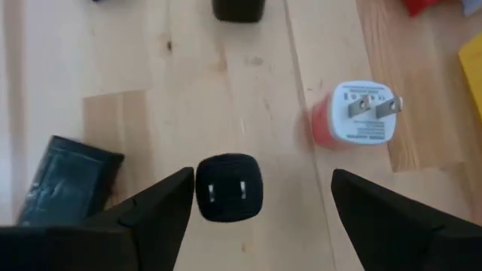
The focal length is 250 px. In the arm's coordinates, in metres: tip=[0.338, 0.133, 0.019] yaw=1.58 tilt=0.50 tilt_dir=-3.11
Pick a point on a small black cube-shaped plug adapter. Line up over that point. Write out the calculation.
Small black cube-shaped plug adapter: pixel (229, 187)
Where the gripper would land: (265, 178)
Error right in the image ≈ -0.016 m
Error up in the image ≈ -0.004 m
Image right, in the arm's axes = (cos(yaw), sin(yaw)) = (cos(1.58), sin(1.58)) = (-0.009, 1.000)
Image up, in the arm's axes = (-sin(yaw), cos(yaw)) = (-1.000, -0.009)
Move = error right × image right + error up × image up = -0.016 × (-0.009, 1.000) + (-0.004) × (-1.000, -0.009) = (0.004, -0.016) m
Target = tip + move = (0.338, 0.133) + (0.004, -0.016) = (0.342, 0.117) m
Length of the move = √(0.004² + (-0.016)²) = 0.016 m
Lined up to begin with (within 0.02 m)? 0.016 < 0.02, so yes
